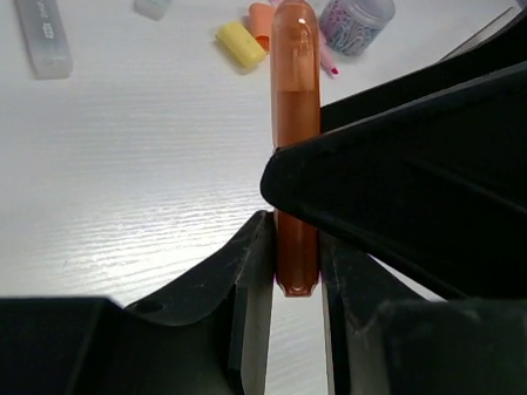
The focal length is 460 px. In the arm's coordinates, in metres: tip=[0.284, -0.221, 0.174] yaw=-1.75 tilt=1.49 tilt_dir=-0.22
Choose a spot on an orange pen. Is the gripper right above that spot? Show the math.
Orange pen: at (295, 40)
Where the gripper would land: (297, 220)
Error right in the image ≈ -0.027 m
Error up in the image ≈ 0.019 m
Image right, in the arm's axes = (cos(yaw), sin(yaw)) = (cos(-1.75), sin(-1.75)) = (-0.178, -0.984)
Image up, in the arm's axes = (-sin(yaw), cos(yaw)) = (0.984, -0.178)
Move = error right · image right + error up · image up = -0.027 · (-0.178, -0.984) + 0.019 · (0.984, -0.178) = (0.024, 0.023) m
Target = tip + move = (0.284, -0.221) + (0.024, 0.023) = (0.308, -0.198) m
Distance to move = √(0.024² + 0.023²) = 0.033 m
Lined up (within 0.02 m)? 0.033 ≥ 0.02, so no
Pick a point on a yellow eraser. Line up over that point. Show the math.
Yellow eraser: at (237, 40)
Where the gripper would land: (297, 220)
Error right in the image ≈ 0.005 m (measured in the arm's xy plane; from this camera angle, the point appears left of the landing spot)
Error up in the image ≈ 0.227 m
Image right, in the arm's axes = (cos(yaw), sin(yaw)) = (cos(-1.75), sin(-1.75)) = (-0.178, -0.984)
Image up, in the arm's axes = (-sin(yaw), cos(yaw)) = (0.984, -0.178)
Move = error right · image right + error up · image up = 0.005 · (-0.178, -0.984) + 0.227 · (0.984, -0.178) = (0.222, -0.045) m
Target = tip + move = (0.284, -0.221) + (0.222, -0.045) = (0.506, -0.266) m
Distance to move = √(0.222² + (-0.045)²) = 0.227 m
Already lined up (within 0.02 m)? 0.227 ≥ 0.02, so no
